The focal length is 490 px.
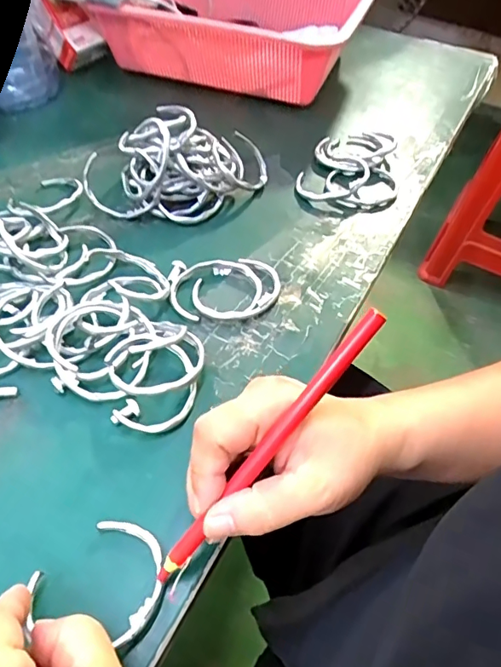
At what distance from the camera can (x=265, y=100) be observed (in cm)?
53.6

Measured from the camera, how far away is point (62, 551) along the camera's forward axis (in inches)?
10.11

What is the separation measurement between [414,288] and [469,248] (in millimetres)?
175

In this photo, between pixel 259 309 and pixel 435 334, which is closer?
pixel 259 309

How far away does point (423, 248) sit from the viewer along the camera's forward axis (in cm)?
149.4

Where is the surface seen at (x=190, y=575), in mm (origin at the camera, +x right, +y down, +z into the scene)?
(-31, 124, 248)

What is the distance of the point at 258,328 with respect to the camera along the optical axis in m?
0.347

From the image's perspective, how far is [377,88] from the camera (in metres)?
0.571

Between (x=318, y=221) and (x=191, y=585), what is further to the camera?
(x=318, y=221)

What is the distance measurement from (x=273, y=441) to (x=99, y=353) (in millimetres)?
157

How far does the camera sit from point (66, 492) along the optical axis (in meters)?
0.276

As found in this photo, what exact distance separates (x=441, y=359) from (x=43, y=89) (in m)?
1.066

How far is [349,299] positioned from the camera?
36.9cm

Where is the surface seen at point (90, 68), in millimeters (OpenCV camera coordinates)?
(-192, -319, 587)

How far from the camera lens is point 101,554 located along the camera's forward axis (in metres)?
0.255

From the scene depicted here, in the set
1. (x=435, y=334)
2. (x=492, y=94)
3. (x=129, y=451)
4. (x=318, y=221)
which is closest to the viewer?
(x=129, y=451)

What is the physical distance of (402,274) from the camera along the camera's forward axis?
4.547 ft

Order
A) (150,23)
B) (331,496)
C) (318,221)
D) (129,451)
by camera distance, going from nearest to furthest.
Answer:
(331,496) → (129,451) → (318,221) → (150,23)

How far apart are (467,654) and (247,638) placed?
768 mm

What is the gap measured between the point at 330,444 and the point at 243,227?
0.780 ft

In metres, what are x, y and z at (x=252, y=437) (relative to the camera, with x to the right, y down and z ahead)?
(0.001, 0.048, 0.225)

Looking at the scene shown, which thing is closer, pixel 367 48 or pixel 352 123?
pixel 352 123

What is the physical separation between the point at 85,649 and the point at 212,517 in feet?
0.232
